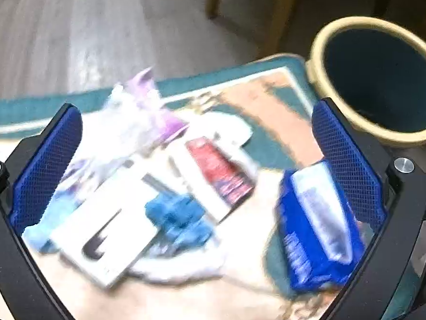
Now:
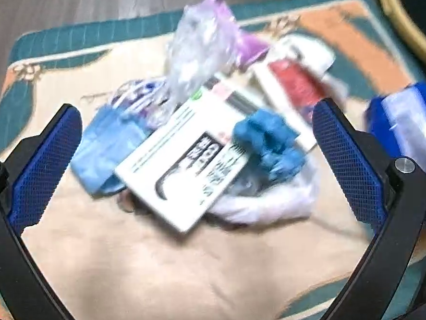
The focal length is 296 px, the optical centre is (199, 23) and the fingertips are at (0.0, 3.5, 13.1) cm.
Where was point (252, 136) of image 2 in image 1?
[156, 215]
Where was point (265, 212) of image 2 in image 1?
[177, 273]
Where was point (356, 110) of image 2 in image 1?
[273, 179]
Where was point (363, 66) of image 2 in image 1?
[281, 138]
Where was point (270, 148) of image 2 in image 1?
[174, 224]
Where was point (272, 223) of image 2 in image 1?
[184, 281]
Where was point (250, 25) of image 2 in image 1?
[174, 102]
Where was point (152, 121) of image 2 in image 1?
[79, 195]
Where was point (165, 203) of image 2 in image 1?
[92, 263]
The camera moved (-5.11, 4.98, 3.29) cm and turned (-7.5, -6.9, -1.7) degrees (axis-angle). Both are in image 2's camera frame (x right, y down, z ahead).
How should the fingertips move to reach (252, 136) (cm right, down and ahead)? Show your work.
Match in image 1: (156, 215)
Lens distortion: too large to triangulate
Estimated depth ~ 19.3 cm
Right of the camera ~ 3.7 cm
Down from the camera ~ 7.9 cm
From the fingertips = (right, down, depth) - fingertips = (3.7, 7.9, 19.3) - (0.0, 3.5, 13.1) = (3.7, 4.4, 6.2) cm
Is that point where the fingertips would close? no
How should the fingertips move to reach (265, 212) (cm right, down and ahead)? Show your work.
Match in image 1: (177, 273)
Lens distortion: too large to triangulate
Estimated depth ~ 18.1 cm
Right of the camera ~ 4.8 cm
Down from the camera ~ 13.9 cm
From the fingertips = (right, down, depth) - fingertips = (4.8, 13.9, 18.1) - (0.0, 3.5, 13.1) = (4.8, 10.4, 5.0) cm
Is that point where the fingertips would close? no
